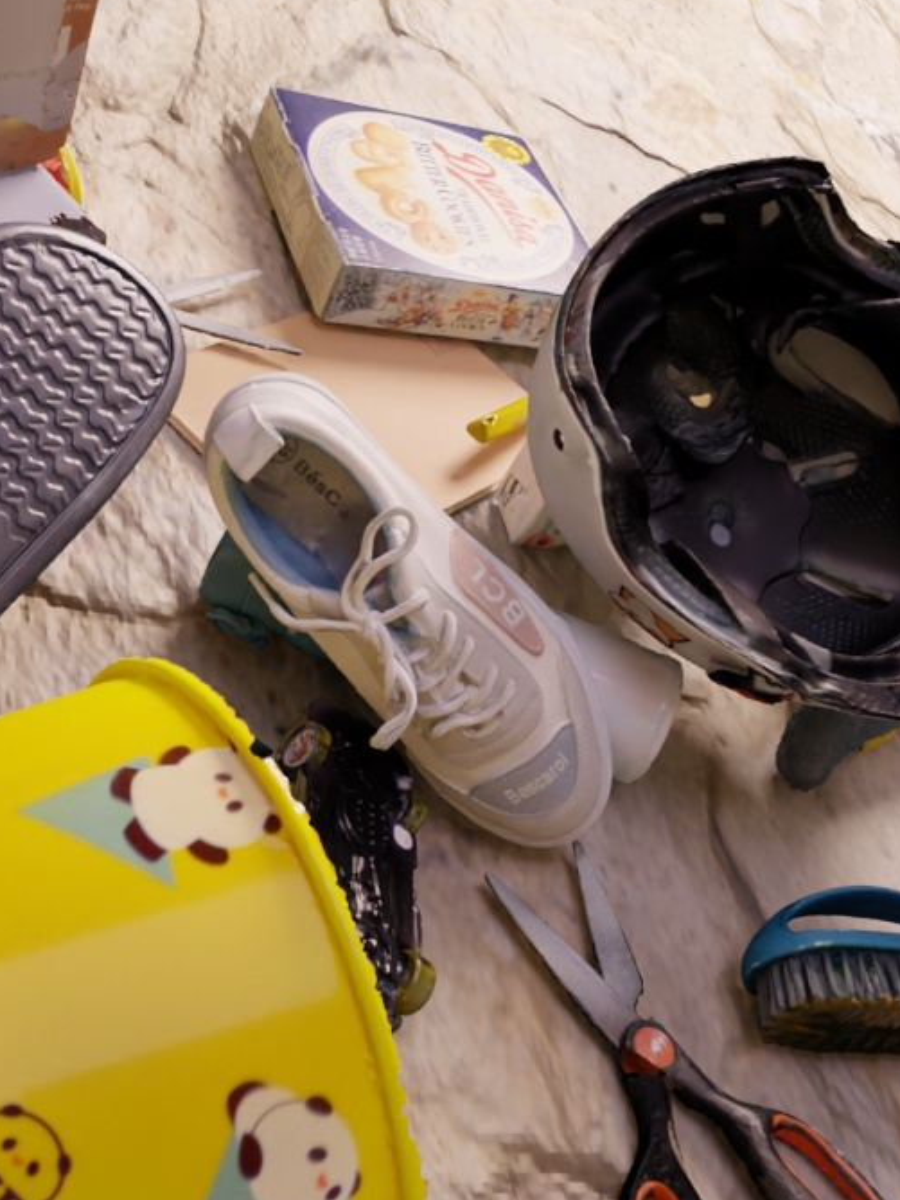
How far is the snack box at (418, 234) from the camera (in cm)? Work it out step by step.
Edges: (259, 180), (588, 247)
True span across the view ≈ 19.9 cm
Span in the image = √((588 − 259)² + (247 − 180)²) = 336 px
Focal length ≈ 1650 px
Distance from the camera = focal length × true span / span in the image = 1650 × 19.9 / 336 = 97.7 cm
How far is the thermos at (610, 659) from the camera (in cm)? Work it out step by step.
Edges: (212, 552), (669, 726)
True span across the view ≈ 22.4 cm
Span in the image = √((669 − 212)² + (726 − 552)²) = 489 px
Distance from the camera = focal length × true span / span in the image = 1650 × 22.4 / 489 = 75.6 cm
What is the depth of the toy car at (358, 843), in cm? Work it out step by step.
Edges: (309, 709), (432, 994)
True span across the view ≈ 12.4 cm
Span in the image = √((432 − 309)² + (994 − 709)²) = 310 px
Distance from the camera = focal length × true span / span in the image = 1650 × 12.4 / 310 = 66.0 cm
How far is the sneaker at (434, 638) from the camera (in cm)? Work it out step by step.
Edges: (209, 417), (601, 812)
True span across the view ≈ 22.7 cm
Span in the image = √((601 − 209)² + (812 − 417)²) = 556 px
Distance from the camera = focal length × true span / span in the image = 1650 × 22.7 / 556 = 67.4 cm
